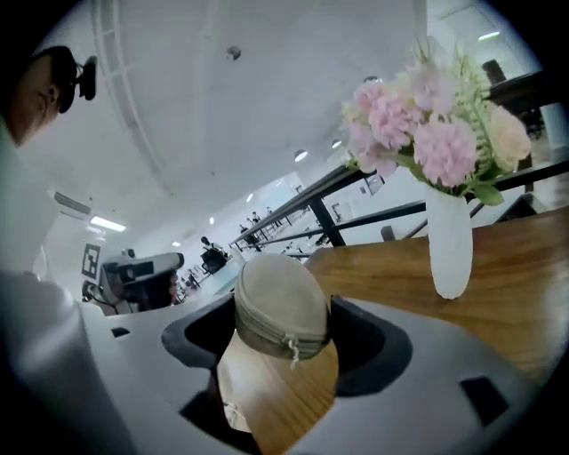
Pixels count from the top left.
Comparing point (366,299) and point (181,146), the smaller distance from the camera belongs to point (366,299).
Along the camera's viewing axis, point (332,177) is 0.49 m out.
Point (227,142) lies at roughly 3.06 m from the camera.
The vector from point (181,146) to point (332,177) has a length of 3.42 m.
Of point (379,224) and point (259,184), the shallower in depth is point (379,224).
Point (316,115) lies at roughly 3.66 m from the camera.
